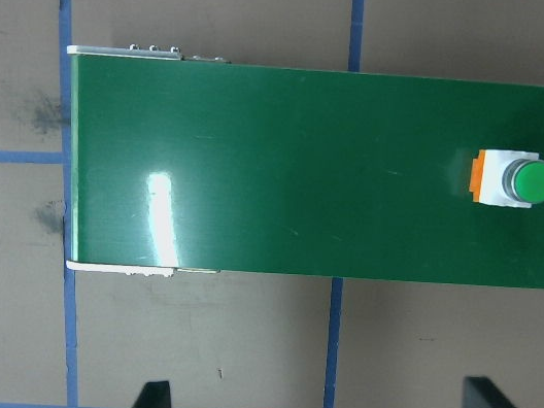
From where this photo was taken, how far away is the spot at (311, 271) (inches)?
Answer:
~14.0 in
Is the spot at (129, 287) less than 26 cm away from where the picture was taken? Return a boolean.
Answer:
false
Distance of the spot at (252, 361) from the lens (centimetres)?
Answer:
~44.0 cm
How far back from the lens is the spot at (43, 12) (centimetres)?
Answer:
~40.1 cm
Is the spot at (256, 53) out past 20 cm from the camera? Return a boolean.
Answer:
true
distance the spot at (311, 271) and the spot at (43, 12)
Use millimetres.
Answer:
~306 mm
